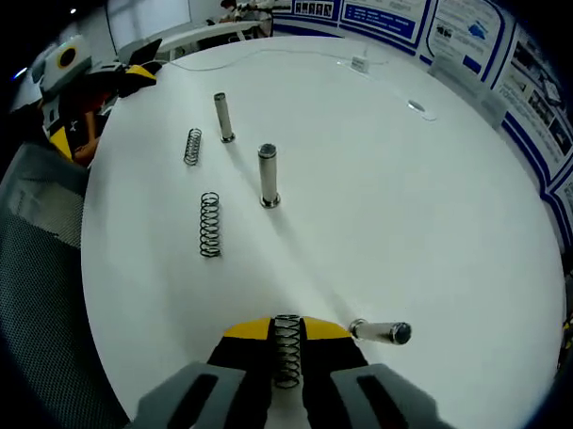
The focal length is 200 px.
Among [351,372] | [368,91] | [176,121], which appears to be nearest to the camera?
[351,372]

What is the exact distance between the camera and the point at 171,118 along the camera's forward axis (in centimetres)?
23.8

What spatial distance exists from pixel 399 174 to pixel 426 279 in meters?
0.116

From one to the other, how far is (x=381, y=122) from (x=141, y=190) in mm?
318

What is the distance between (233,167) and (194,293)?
120 mm

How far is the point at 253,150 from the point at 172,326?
7.02 inches

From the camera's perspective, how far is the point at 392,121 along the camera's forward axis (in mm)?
249

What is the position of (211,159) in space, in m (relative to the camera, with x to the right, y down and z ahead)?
(-0.078, -0.058, 0.191)

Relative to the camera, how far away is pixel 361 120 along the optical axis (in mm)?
239

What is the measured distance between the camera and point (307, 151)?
198 mm

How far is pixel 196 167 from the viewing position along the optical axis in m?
0.185

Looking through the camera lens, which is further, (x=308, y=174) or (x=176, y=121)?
(x=176, y=121)

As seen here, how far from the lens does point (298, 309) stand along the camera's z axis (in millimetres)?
125

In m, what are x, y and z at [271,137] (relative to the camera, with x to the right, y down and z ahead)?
(-0.016, -0.085, 0.208)

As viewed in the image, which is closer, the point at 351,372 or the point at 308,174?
the point at 351,372

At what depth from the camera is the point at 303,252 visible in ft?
0.477

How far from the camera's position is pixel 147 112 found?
259 mm
